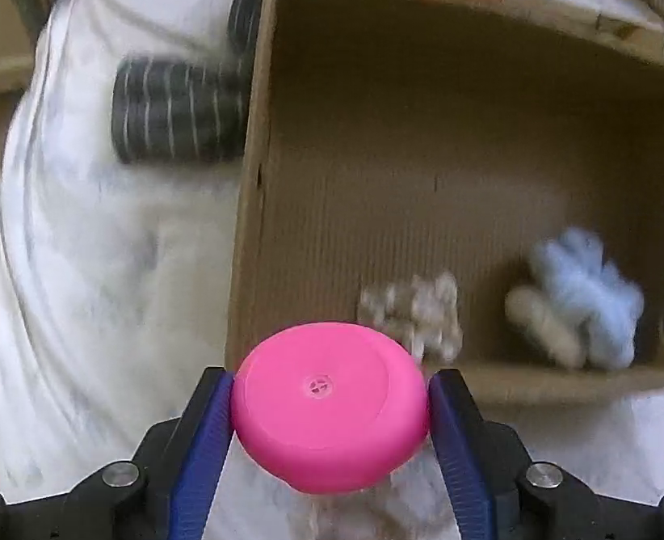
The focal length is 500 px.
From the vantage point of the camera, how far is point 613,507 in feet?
0.234

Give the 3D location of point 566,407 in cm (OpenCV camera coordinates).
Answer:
(15.7, 9.3, 29.9)

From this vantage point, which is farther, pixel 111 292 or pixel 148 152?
pixel 148 152

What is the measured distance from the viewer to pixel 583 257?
0.289 m

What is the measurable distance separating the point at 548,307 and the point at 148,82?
30.6cm

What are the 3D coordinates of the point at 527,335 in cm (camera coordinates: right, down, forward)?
(11.9, 4.0, 28.5)

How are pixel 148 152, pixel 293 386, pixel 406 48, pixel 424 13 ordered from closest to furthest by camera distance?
pixel 293 386 < pixel 424 13 < pixel 406 48 < pixel 148 152

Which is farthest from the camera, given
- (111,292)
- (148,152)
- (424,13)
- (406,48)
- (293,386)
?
(148,152)

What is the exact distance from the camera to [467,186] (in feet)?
1.020

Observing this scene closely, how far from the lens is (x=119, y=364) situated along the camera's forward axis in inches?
10.44

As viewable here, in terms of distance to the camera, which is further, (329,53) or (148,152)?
(148,152)

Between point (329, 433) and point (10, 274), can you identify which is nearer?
point (329, 433)

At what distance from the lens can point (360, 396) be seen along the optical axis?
11.0 cm

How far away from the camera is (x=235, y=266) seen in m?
0.192

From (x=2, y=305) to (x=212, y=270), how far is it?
146 millimetres

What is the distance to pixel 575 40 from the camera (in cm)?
22.1

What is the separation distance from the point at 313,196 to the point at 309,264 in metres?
0.042

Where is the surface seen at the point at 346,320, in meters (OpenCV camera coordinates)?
(0.009, 0.030, 0.296)

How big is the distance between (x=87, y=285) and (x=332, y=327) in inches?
8.56

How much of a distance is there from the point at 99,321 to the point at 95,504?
0.226 m

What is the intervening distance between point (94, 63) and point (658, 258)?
1.526 feet

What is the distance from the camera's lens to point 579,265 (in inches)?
10.82

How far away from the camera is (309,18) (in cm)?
23.4
